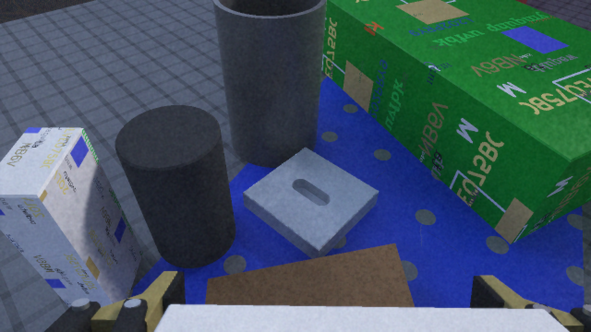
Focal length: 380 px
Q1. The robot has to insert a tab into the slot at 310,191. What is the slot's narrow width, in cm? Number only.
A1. 1

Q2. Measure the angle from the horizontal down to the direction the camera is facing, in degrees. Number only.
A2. 44

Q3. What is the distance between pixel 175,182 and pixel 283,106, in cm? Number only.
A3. 10

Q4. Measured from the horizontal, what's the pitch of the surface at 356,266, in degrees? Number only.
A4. 15

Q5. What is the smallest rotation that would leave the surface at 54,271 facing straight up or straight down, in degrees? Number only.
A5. 90

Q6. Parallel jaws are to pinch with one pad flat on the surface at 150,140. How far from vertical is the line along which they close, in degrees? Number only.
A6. 0

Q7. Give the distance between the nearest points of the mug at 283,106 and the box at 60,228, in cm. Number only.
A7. 10

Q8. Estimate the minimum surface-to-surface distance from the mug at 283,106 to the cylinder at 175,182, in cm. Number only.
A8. 5

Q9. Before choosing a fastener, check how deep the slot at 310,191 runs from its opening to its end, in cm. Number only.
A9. 1

